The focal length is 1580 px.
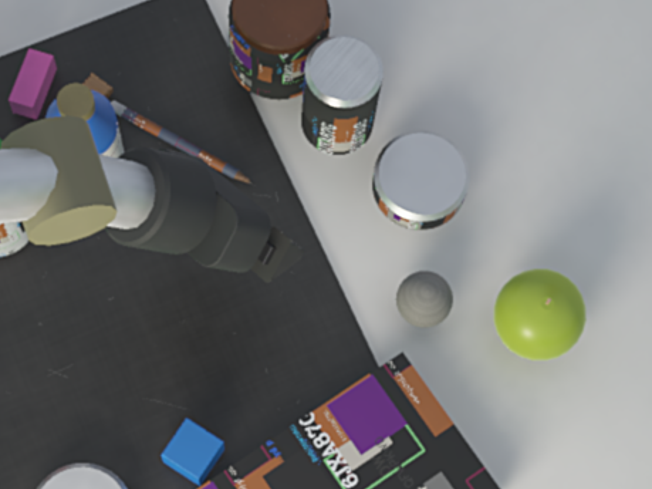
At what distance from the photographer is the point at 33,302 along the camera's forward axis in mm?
1376

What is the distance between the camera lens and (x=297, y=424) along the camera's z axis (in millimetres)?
1326

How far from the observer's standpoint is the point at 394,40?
57.82 inches

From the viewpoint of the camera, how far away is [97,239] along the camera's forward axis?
1.395 m

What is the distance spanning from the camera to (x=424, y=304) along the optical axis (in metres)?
1.345

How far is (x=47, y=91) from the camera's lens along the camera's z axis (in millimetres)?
1435

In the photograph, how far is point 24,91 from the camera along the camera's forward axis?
1404mm

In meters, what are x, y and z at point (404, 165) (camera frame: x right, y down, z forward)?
(0.069, -0.070, 1.394)

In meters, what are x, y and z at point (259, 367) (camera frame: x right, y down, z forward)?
(-0.058, 0.106, 1.367)

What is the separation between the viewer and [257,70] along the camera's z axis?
4.539ft

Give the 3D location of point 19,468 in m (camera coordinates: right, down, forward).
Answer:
(-0.258, 0.188, 1.332)

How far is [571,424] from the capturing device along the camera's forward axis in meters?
1.367
